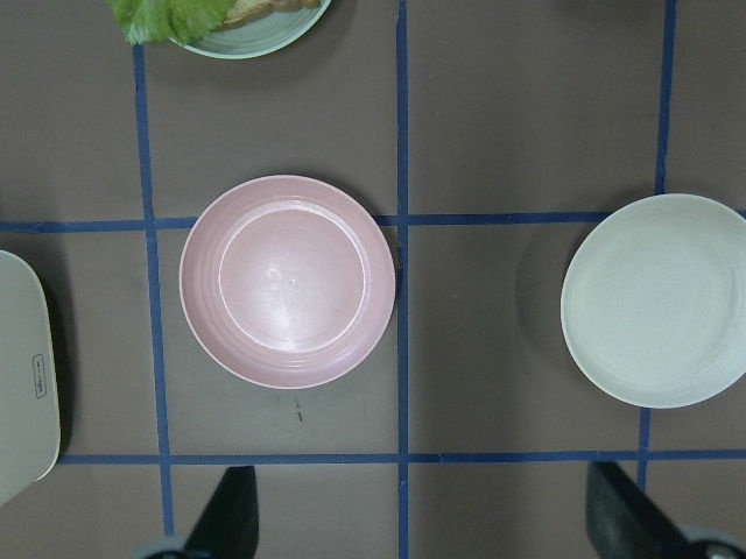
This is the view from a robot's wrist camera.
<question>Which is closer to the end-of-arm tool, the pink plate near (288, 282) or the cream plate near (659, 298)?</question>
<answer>The pink plate</answer>
